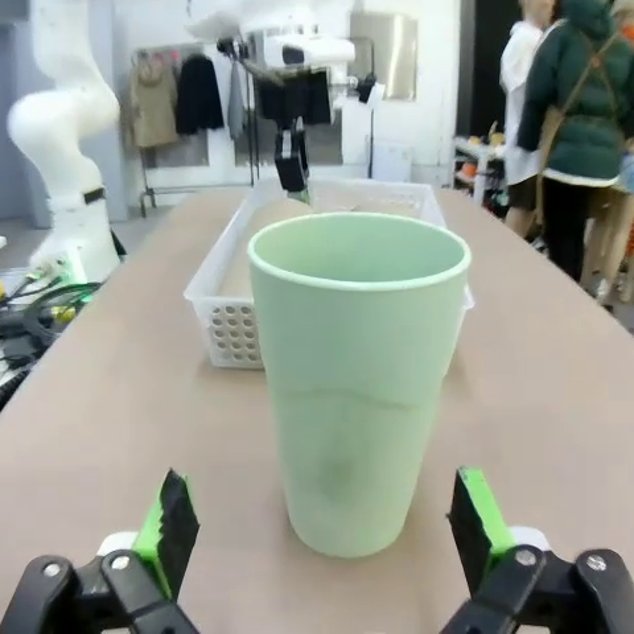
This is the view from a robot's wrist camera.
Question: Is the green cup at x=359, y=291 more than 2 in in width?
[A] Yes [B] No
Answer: [A]

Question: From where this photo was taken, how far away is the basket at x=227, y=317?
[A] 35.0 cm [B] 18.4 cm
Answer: [A]

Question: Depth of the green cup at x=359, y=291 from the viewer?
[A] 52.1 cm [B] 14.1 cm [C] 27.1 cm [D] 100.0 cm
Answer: [B]

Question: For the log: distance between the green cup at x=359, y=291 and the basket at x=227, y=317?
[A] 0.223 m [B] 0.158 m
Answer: [A]

